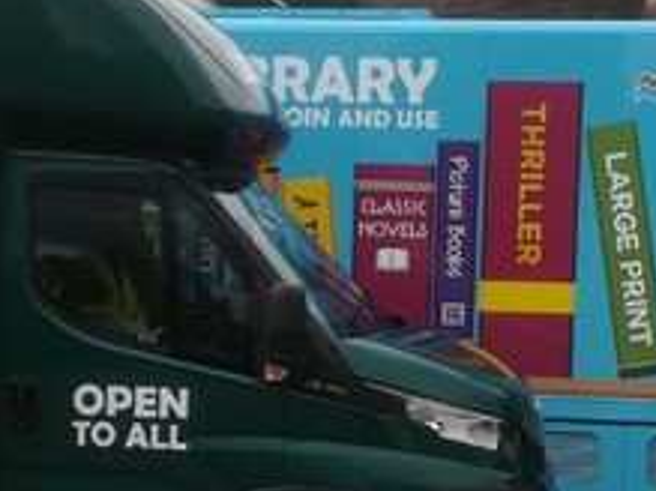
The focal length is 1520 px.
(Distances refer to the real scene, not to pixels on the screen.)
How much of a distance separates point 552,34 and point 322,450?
11.6ft

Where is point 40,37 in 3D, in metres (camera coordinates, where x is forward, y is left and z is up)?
(5.66, 1.06, 0.77)

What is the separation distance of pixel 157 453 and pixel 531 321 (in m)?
3.22

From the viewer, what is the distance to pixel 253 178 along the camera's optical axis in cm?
621

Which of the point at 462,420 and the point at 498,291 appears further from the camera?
the point at 498,291

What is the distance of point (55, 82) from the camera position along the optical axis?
18.7 feet

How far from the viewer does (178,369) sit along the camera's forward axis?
5.71 metres

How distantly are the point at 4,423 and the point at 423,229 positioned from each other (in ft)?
11.1

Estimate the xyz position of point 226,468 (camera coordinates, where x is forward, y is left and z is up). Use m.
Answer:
(5.68, 0.38, -0.83)

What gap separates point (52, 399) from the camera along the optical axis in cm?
573

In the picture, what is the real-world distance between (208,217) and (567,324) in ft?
10.3

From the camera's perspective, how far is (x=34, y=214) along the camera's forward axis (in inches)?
227

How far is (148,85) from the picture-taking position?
568 centimetres

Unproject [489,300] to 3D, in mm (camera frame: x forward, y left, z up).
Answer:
(8446, -900, -307)

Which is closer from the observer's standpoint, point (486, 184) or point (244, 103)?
point (244, 103)

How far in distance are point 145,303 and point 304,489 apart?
3.01ft

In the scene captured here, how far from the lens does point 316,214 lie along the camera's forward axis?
864cm

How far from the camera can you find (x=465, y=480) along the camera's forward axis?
5708 mm

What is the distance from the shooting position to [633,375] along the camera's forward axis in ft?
27.0

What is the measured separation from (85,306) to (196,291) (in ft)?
1.37

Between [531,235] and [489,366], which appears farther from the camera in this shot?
[531,235]
